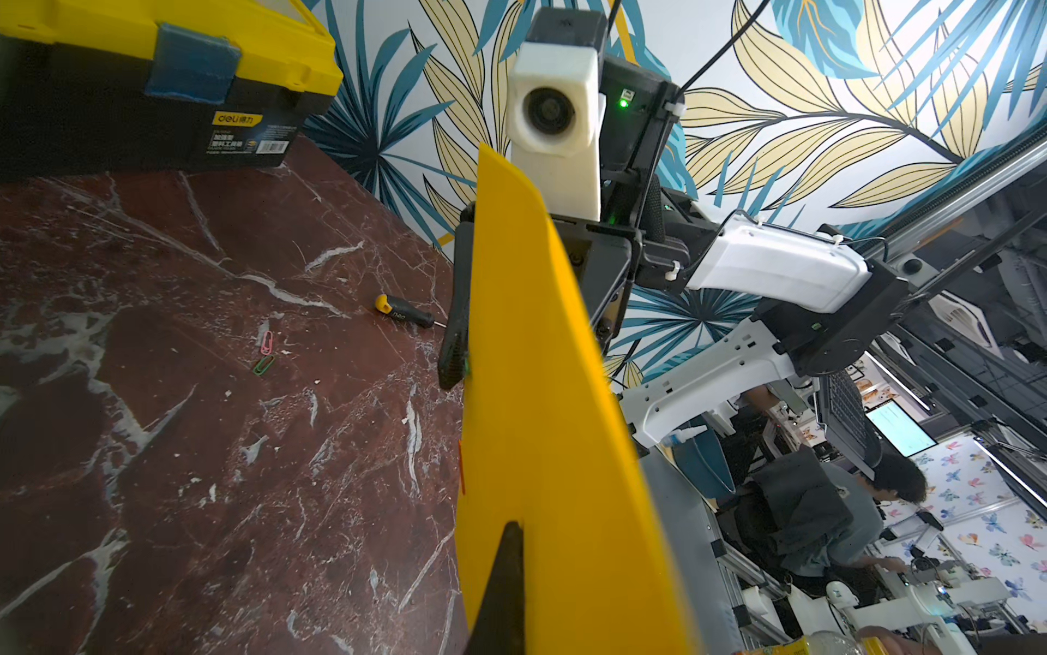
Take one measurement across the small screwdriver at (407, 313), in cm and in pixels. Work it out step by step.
Real size: about 8.7 cm
Edges: (376, 298), (432, 325)
Size in pixels = sqrt((432 - 376)^2 + (325 - 298)^2) = 62 px
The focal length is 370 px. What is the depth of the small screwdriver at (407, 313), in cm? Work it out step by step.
Depth = focal length * real size / size in pixels = 370 * 8.7 / 62 = 51.9 cm
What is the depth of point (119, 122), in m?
0.31
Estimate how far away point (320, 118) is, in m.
0.63
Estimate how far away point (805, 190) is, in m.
0.63
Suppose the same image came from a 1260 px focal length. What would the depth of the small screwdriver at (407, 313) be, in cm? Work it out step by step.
Depth = focal length * real size / size in pixels = 1260 * 8.7 / 62 = 176.8 cm
